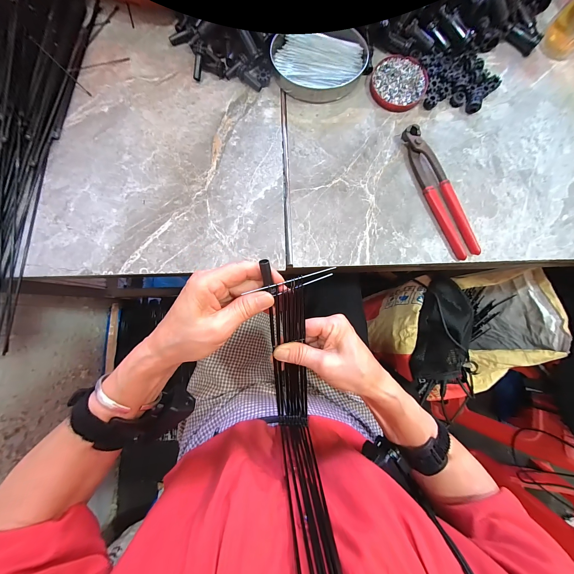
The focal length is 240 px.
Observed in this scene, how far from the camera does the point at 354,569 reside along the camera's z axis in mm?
158

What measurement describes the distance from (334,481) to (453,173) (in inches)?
16.71

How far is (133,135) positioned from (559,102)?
2.100 feet

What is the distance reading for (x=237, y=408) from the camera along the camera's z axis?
1.327ft

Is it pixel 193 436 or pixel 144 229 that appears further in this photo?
pixel 193 436

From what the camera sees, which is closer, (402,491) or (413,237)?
(402,491)

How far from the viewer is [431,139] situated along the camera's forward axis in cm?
36.0

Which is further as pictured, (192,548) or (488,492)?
(488,492)

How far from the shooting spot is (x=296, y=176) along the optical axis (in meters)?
0.348

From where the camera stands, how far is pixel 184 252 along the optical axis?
331 mm

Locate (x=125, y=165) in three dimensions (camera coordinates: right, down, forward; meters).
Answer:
(-0.226, -0.170, 0.340)

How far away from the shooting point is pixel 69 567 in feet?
0.637

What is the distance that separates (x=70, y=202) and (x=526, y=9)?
0.728 meters

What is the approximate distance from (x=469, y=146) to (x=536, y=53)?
0.660 feet

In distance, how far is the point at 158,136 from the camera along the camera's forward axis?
1.137ft

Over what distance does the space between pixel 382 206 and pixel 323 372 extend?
0.806ft

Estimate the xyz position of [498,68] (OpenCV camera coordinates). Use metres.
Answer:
(0.328, -0.339, 0.377)

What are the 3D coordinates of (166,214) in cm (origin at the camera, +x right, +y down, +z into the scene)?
(-16.6, -10.0, 33.5)

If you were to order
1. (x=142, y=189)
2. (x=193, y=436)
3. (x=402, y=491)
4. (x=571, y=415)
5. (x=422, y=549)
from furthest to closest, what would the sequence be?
(x=571, y=415), (x=193, y=436), (x=142, y=189), (x=402, y=491), (x=422, y=549)

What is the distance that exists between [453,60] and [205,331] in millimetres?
514

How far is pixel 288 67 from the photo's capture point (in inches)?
13.96

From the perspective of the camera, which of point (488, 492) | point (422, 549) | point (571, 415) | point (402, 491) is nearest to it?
point (422, 549)

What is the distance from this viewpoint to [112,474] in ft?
3.031
